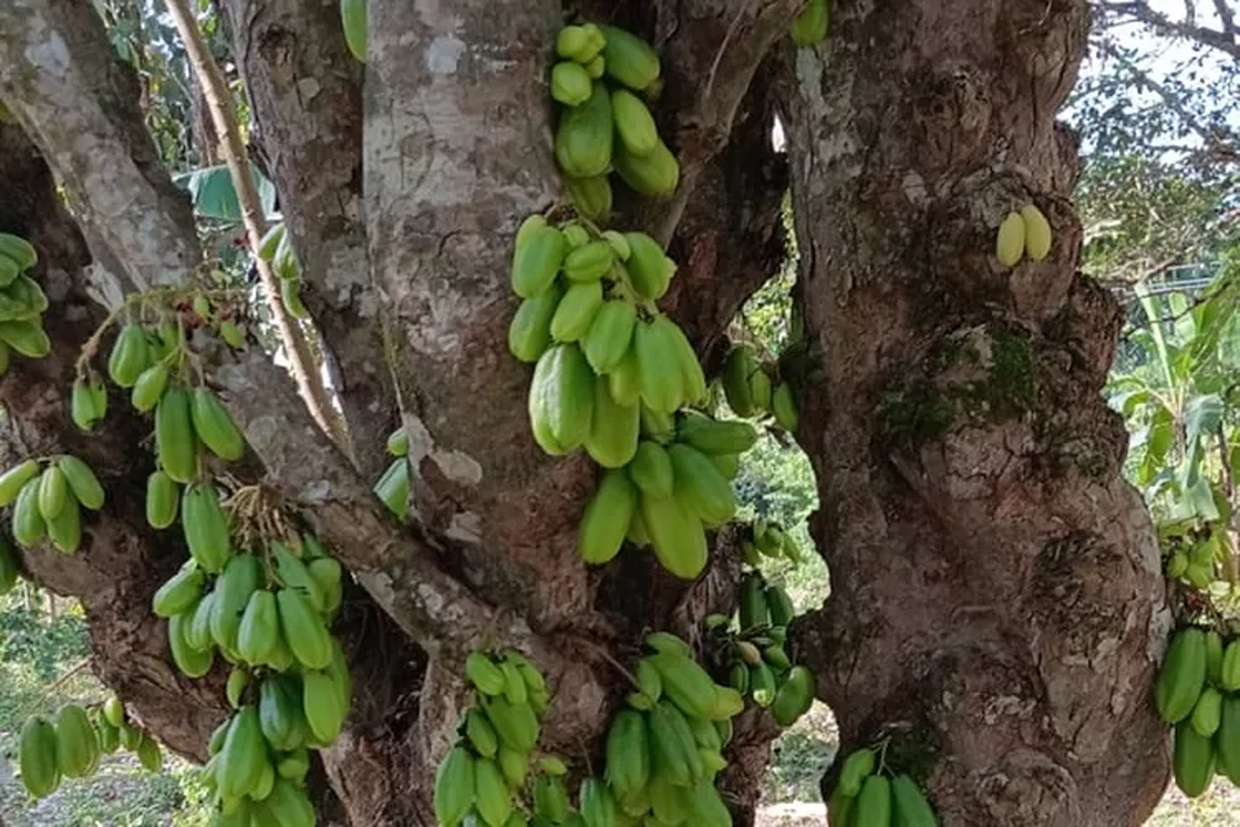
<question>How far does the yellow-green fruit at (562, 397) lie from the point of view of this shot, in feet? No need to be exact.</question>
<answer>4 ft</answer>
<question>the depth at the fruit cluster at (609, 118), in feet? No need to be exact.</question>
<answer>4 ft</answer>
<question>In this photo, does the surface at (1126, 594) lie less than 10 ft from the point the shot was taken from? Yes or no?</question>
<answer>yes</answer>
